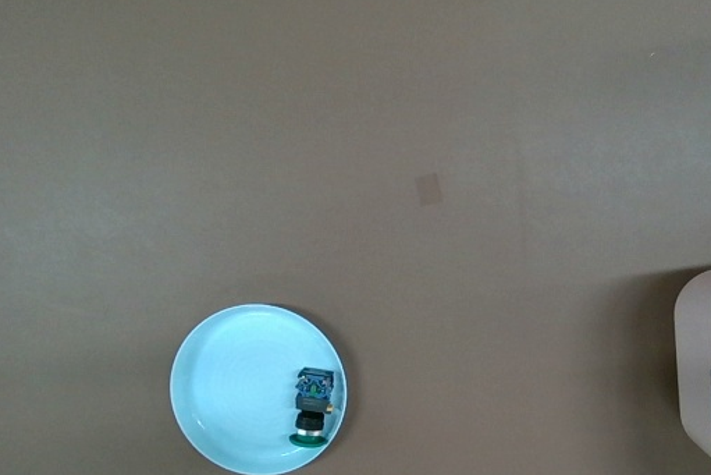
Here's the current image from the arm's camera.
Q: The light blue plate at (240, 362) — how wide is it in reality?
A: 185 millimetres
